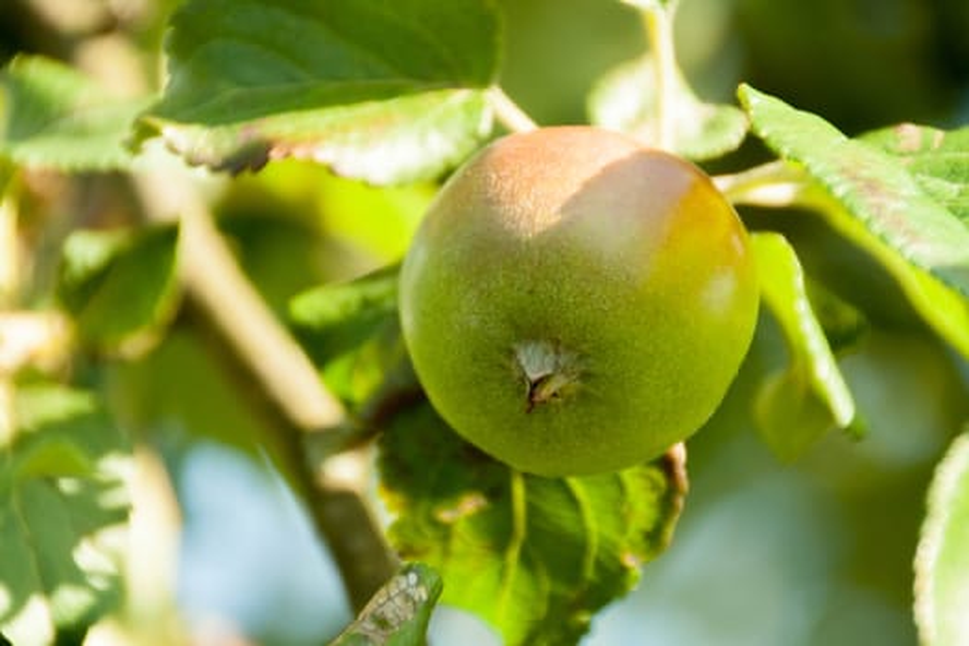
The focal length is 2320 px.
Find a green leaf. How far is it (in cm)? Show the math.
Location: (809, 358)
Edge pixels: (777, 235), (809, 445)
Size in pixels = √((809 - 777)² + (445 - 235)²) = 212 px
Real size ≈ 3.5 cm
Depth = focal length × real size / size in pixels = 2320 × 3.5 / 212 = 38.3 cm
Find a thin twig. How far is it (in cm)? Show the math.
Location: (274, 379)
Edge pixels: (155, 172), (381, 582)
Size in pixels = √((381 - 155)² + (582 - 172)²) = 468 px
Real size ≈ 9.8 cm
Depth = focal length × real size / size in pixels = 2320 × 9.8 / 468 = 48.6 cm
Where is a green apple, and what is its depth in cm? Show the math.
Location: (578, 301)
Edge pixels: (408, 346), (752, 257)
Size in pixels = √((752 - 408)² + (346 - 257)²) = 355 px
Real size ≈ 5.3 cm
Depth = focal length × real size / size in pixels = 2320 × 5.3 / 355 = 34.6 cm
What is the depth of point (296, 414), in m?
0.475
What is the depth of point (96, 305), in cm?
46.2
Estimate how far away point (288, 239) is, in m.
0.644
